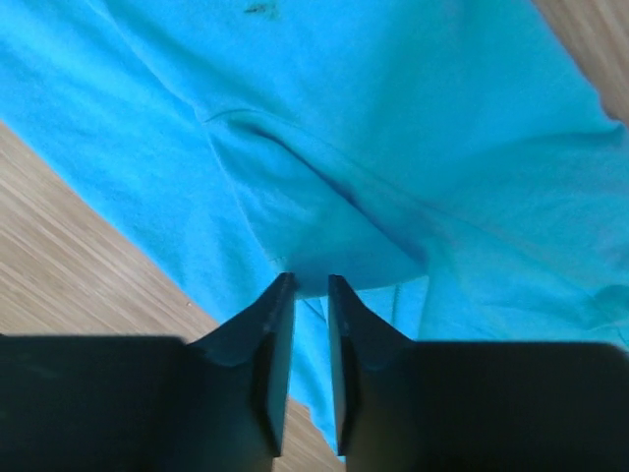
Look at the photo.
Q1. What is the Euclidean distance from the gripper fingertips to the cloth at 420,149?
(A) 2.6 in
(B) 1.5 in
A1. (A)

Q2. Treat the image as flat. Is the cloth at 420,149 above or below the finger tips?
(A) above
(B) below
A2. (A)

